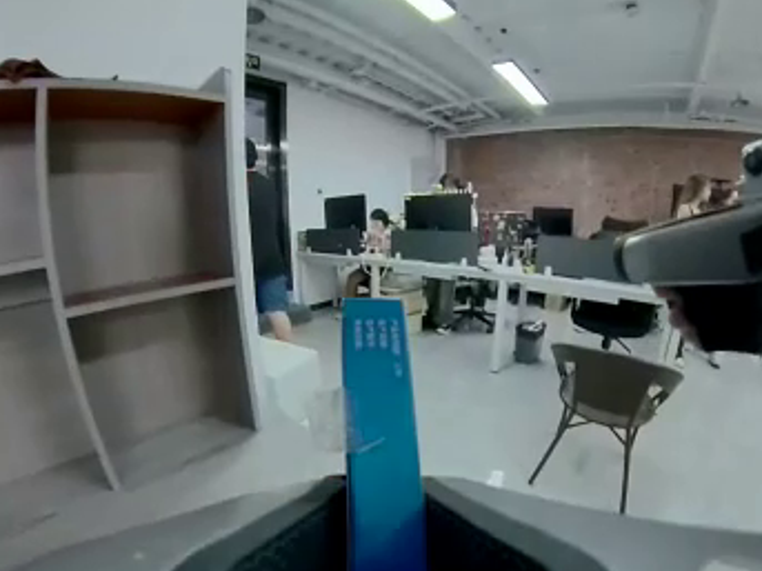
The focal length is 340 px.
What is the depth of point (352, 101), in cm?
433.6
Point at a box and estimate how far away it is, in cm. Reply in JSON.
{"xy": [381, 454], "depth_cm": 9.4}
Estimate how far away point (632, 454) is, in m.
1.488
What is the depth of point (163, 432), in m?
0.571
